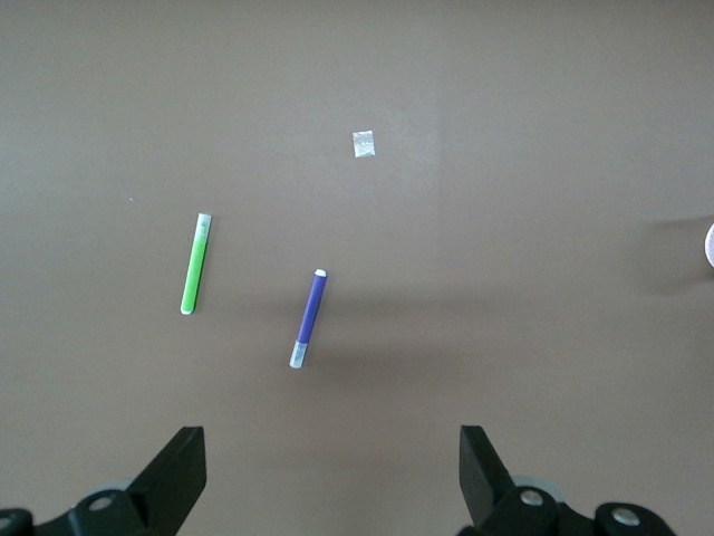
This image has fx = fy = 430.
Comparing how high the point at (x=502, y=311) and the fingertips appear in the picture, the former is higher.
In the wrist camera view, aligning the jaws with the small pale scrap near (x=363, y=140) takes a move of 0.5 in to the right and 7.5 in up.
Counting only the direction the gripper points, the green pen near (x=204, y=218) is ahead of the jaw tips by 15.3 in.
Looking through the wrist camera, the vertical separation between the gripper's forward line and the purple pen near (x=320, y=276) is 1.0 in up.
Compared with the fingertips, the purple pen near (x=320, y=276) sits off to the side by 1.6 in to the left.
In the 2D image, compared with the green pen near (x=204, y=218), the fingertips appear lower.
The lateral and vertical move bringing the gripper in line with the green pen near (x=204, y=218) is 7.3 in to the left and 3.8 in up.
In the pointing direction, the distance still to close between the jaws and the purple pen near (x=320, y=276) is 15.1 in.
